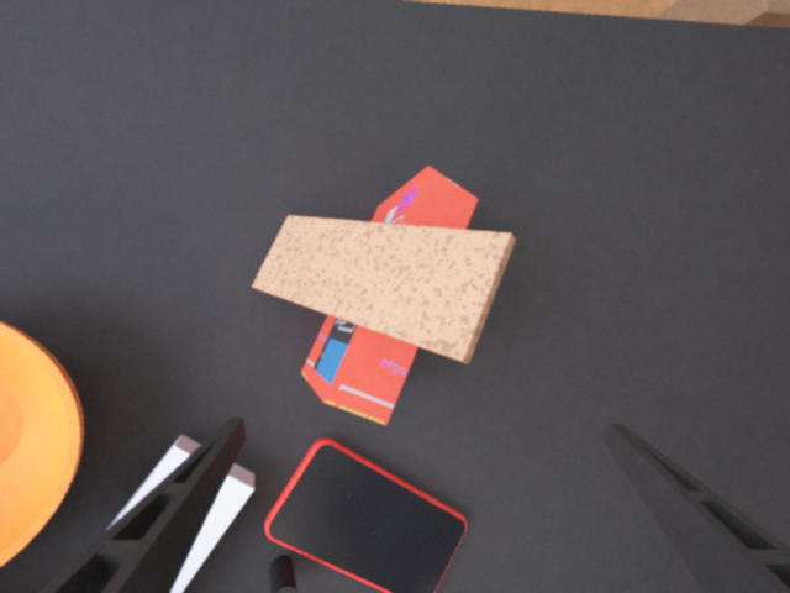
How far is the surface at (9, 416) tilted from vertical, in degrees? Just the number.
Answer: 90
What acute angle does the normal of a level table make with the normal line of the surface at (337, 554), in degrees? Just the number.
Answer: 0
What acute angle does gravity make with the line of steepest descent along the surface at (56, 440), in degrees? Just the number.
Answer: 50
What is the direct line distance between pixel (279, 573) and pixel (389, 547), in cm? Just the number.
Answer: 7.9
